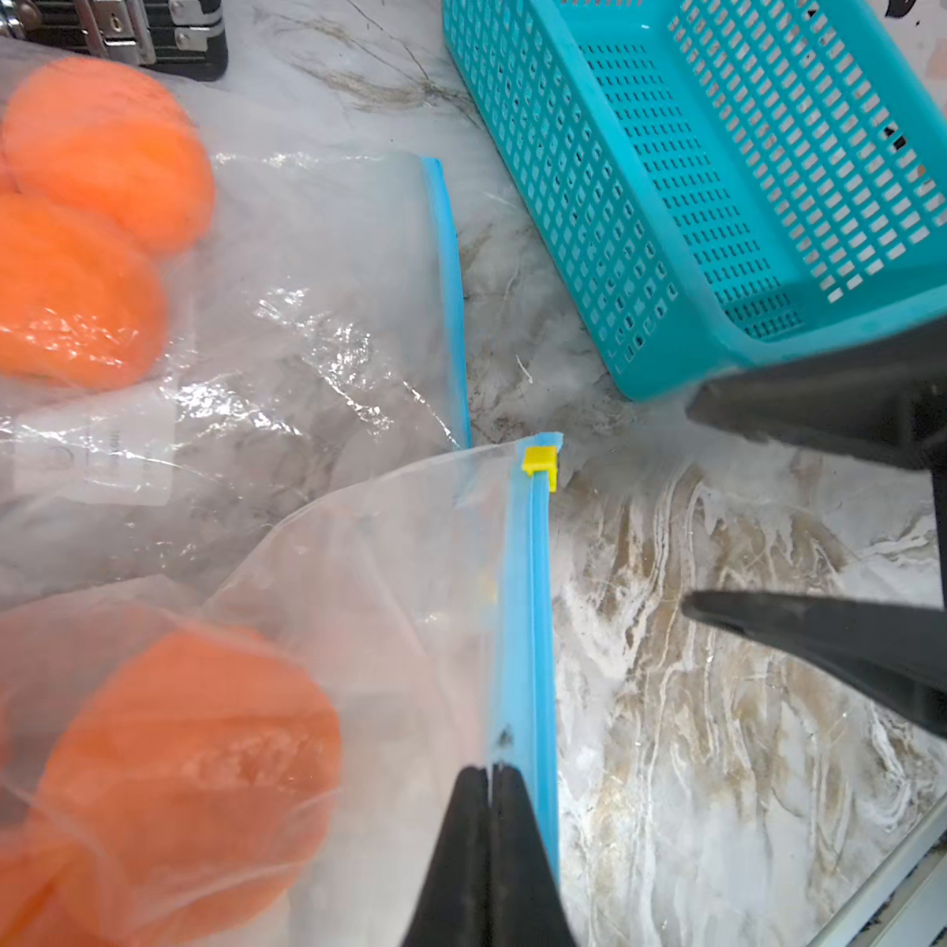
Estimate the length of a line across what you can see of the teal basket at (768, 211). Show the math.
Actual span ≈ 24.9 cm
Edges: (542, 234), (900, 55)
Apparent span = √((900 − 542)² + (234 − 55)²) = 400 px
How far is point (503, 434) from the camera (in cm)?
28.1
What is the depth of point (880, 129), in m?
0.34
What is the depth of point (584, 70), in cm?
23.0
